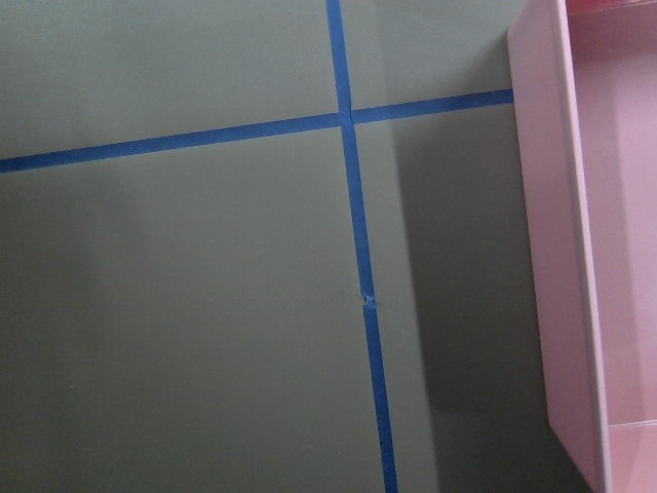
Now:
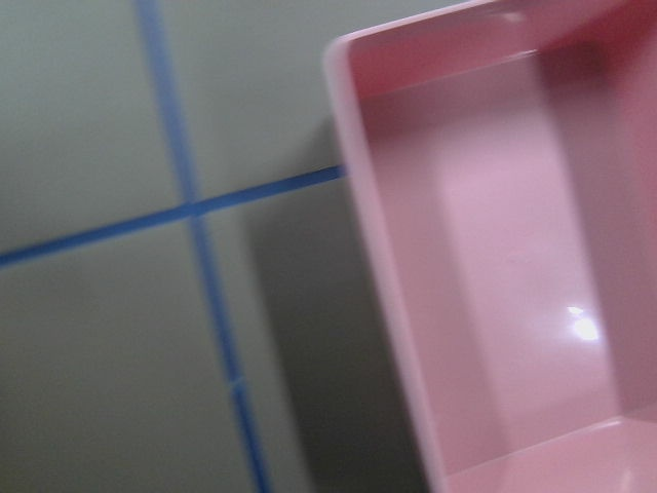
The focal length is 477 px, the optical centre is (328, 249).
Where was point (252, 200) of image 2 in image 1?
[408, 116]
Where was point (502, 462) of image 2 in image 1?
[628, 427]
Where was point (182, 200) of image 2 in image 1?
[337, 107]
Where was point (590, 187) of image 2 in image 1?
out of view
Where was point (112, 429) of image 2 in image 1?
[238, 326]
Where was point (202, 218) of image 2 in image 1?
[356, 127]
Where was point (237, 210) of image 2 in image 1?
[392, 124]
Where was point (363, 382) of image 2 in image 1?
[494, 321]
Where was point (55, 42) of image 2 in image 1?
out of view
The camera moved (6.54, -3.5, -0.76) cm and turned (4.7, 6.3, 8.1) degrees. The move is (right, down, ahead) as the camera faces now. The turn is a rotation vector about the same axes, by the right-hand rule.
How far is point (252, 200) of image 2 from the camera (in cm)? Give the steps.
Same point in image 1: (408, 116)
Lens distortion: small
Without the rotation = (408, 116) rotated by (-4.7, -6.3, -8.1) degrees = (338, 152)
Parallax in x = 338 − 252 = 86 px
Pixels from centre = 338 − 328 = 10 px
Depth = (focal length × move right − pixels from centre × move ahead) ÷ parallax = (477 × 6.54 − 10 × (-0.76)) ÷ 86 = (3119.58 − (-7.6)) ÷ 86 = 3127.18 ÷ 86 = 36.4 cm
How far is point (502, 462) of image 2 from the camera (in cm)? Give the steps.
Same point in image 1: (628, 427)
Lens distortion: small
Without the rotation = (628, 427) rotated by (-4.7, -6.3, -8.1) degrees = (590, 420)
Parallax in x = 590 − 502 = 88 px
Pixels from centre = 590 − 328 = 262 px
Depth = (focal length × move right − pixels from centre × move ahead) ÷ parallax = (477 × 6.54 − 262 × (-0.76)) ÷ 88 = (3119.58 − (-199.12)) ÷ 88 = 3318.7 ÷ 88 = 37.7 cm
